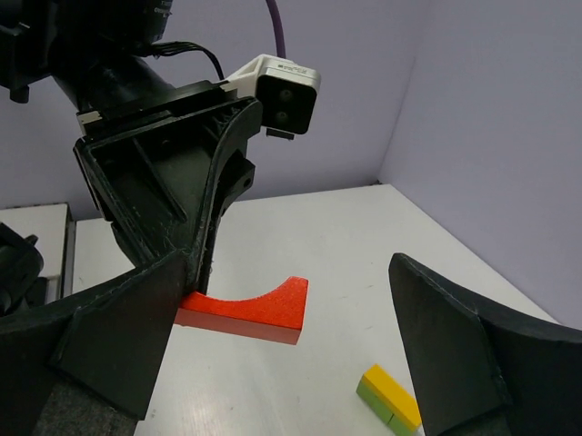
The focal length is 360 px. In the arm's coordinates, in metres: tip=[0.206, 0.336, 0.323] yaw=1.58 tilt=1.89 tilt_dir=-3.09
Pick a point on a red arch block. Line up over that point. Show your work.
Red arch block: pixel (269, 317)
Spot straight below the gripper: (280, 294)
Error right in the picture ≈ -0.004 m
Error up in the picture ≈ -0.009 m
Picture right, in the arm's axes = (cos(yaw), sin(yaw)) = (cos(1.58), sin(1.58)) = (-0.009, 1.000)
Picture up, in the arm's axes = (-sin(yaw), cos(yaw)) = (-1.000, -0.009)
Move = error right × picture right + error up × picture up = -0.004 × (-0.009, 1.000) + (-0.009) × (-1.000, -0.009) = (0.009, -0.004) m
Target = tip + move = (0.206, 0.336) + (0.009, -0.004) = (0.215, 0.332) m
Length of the move = √(0.009² + (-0.004)²) = 0.010 m
Lined up to begin with (within 0.02 m)? 0.010 < 0.02, so yes
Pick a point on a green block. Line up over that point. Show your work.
Green block: pixel (383, 412)
Spot straight below the gripper: (280, 294)
Error right in the picture ≈ 0.139 m
Error up in the picture ≈ 0.112 m (measured in the arm's xy plane; from this camera angle, the point appears below the landing spot)
Picture right, in the arm's axes = (cos(yaw), sin(yaw)) = (cos(1.58), sin(1.58)) = (-0.009, 1.000)
Picture up, in the arm's axes = (-sin(yaw), cos(yaw)) = (-1.000, -0.009)
Move = error right × picture right + error up × picture up = 0.139 × (-0.009, 1.000) + 0.112 × (-1.000, -0.009) = (-0.113, 0.138) m
Target = tip + move = (0.206, 0.336) + (-0.113, 0.138) = (0.093, 0.474) m
Length of the move = √((-0.113)² + 0.138²) = 0.178 m
Lined up to begin with (within 0.02 m)? 0.178 ≥ 0.02, so no
